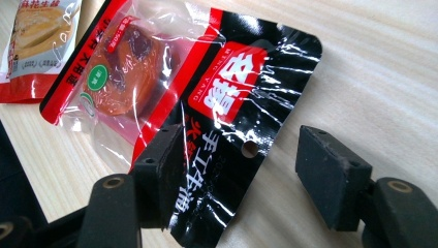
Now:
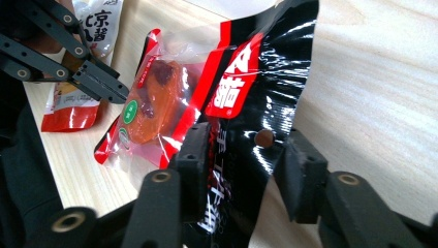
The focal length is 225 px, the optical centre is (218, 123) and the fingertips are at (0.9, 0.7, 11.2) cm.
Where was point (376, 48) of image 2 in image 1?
[370, 11]
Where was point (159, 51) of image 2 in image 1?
[134, 11]
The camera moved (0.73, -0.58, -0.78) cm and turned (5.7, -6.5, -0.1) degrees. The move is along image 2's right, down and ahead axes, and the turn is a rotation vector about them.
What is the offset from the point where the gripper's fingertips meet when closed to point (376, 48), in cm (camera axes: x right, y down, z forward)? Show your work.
In image 1: (370, 11)
Lens distortion: small
Corrected for the turn = (370, 11) rotated by (-5.7, 6.5, 0.1) degrees = (402, 30)
Shift in x = 402 - 376 = 26 px
Pixels from centre = 402 - 218 = 184 px
Depth = (focal length * move right - pixels from centre * move ahead) / shift = (225 * 0.73 - 184 * (-0.78)) / 26 = (164.25 - (-143.52)) / 26 = 307.77 / 26 = 11.8 cm
Right of the camera = (x - centre x) * depth / focal length = (376 - 218) * 11.8 / 225 = 8.3 cm
Down from the camera = (y - centre y) * depth / focal length = (48 - 123) * 11.8 / 225 = -3.9 cm
From the fingertips = (right, down, depth) - fingertips = (8.3, -3.9, 11.8) - (0.9, 0.7, 11.2) = (7.4, -4.6, 0.6) cm
Is that point where the fingertips would close? no
